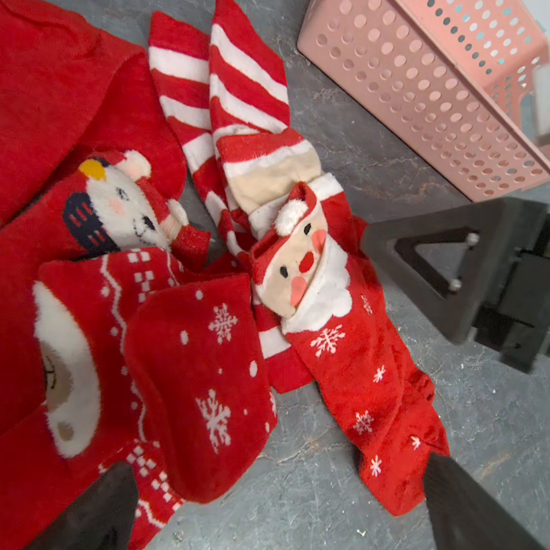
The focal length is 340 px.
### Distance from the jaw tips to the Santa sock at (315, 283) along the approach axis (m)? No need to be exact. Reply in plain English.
0.13 metres in the pointing direction.

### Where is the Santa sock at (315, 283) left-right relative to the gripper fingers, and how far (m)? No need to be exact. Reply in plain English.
I'd say 0.02 metres to the right.

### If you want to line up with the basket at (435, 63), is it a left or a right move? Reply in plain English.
From what I can see, right.

